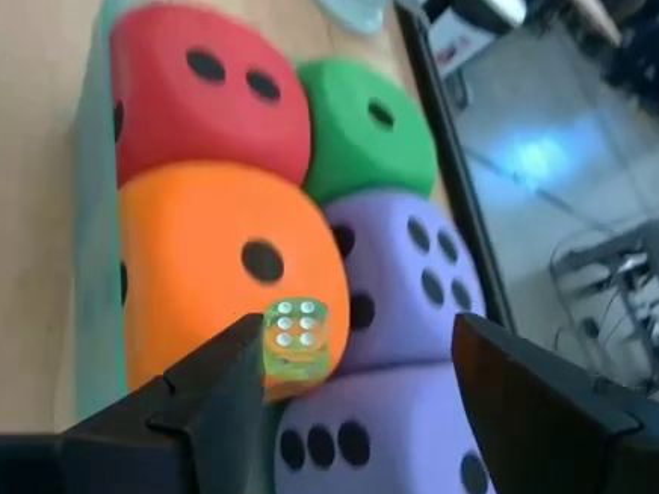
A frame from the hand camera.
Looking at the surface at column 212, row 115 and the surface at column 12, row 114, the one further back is the surface at column 12, row 114.
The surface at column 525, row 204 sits 245.1 centimetres from the camera.
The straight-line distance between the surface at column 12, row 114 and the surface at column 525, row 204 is 248.9 centimetres.
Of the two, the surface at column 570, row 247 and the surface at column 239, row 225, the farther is the surface at column 570, row 247.
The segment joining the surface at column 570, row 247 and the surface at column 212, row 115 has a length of 270.3 centimetres.
